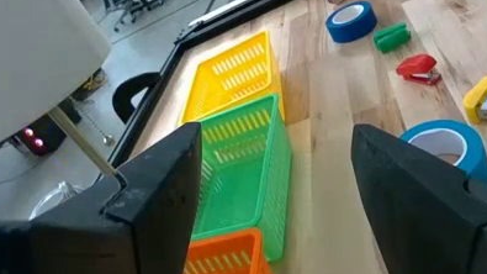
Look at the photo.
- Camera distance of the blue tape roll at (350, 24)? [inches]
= 19.7
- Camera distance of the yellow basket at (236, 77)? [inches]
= 21.6
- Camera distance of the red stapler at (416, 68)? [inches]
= 14.6
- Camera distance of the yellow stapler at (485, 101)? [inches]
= 11.9
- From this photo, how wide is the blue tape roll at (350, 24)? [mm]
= 60
